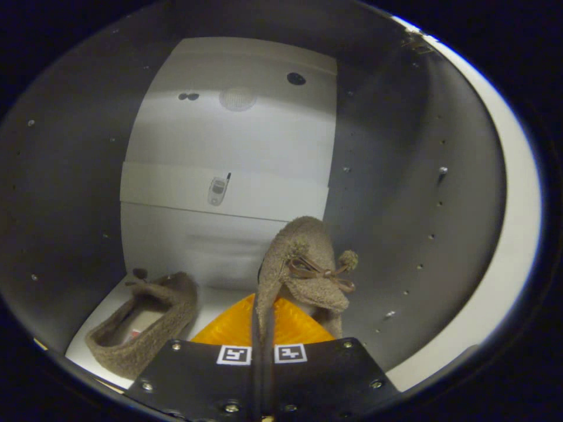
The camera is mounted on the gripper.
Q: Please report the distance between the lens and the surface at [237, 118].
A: 265 mm
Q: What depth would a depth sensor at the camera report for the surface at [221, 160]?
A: 265 mm
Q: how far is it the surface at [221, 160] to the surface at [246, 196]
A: 72 mm
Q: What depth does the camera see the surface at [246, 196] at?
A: 281 mm
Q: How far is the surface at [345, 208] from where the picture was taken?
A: 258 mm
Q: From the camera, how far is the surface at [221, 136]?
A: 261 mm
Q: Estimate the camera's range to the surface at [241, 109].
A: 265 mm
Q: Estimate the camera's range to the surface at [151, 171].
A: 235 mm
